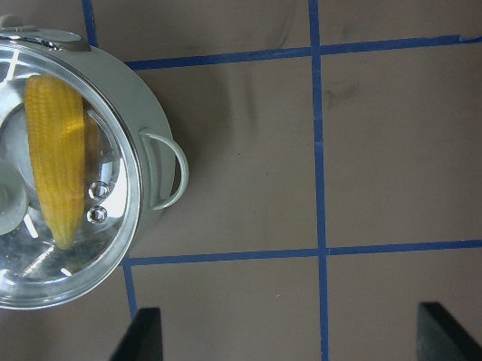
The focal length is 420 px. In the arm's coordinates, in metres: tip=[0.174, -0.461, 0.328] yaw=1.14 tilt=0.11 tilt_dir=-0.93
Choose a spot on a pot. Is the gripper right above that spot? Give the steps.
Pot: at (140, 112)
Where the gripper would land: (280, 155)
Offset right in the picture ≈ -0.126 m
Offset up in the picture ≈ 0.060 m
Picture right, in the arm's axes = (cos(yaw), sin(yaw)) = (cos(1.14), sin(1.14)) = (0.418, 0.909)
Picture up, in the arm's axes = (-sin(yaw), cos(yaw)) = (-0.909, 0.418)
Move = offset right * picture right + offset up * picture up = -0.126 * (0.418, 0.909) + 0.060 * (-0.909, 0.418) = (-0.107, -0.089) m
New position = tip + move = (0.174, -0.461) + (-0.107, -0.089) = (0.067, -0.550) m
Length of the move = sqrt((-0.107)^2 + (-0.089)^2) = 0.139 m
Lined up (within 0.02 m)? 0.139 >= 0.02, so no
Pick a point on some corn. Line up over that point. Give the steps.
Corn: at (58, 158)
Where the gripper would land: (280, 155)
Offset right in the picture ≈ -0.210 m
Offset up in the picture ≈ 0.017 m
Picture right, in the arm's axes = (cos(yaw), sin(yaw)) = (cos(1.14), sin(1.14)) = (0.418, 0.909)
Picture up, in the arm's axes = (-sin(yaw), cos(yaw)) = (-0.909, 0.418)
Move = offset right * picture right + offset up * picture up = -0.210 * (0.418, 0.909) + 0.017 * (-0.909, 0.418) = (-0.103, -0.184) m
New position = tip + move = (0.174, -0.461) + (-0.103, -0.184) = (0.071, -0.645) m
Length of the move = sqrt((-0.103)^2 + (-0.184)^2) = 0.211 m
Lined up before moving (within 0.02 m)? 0.211 >= 0.02, so no
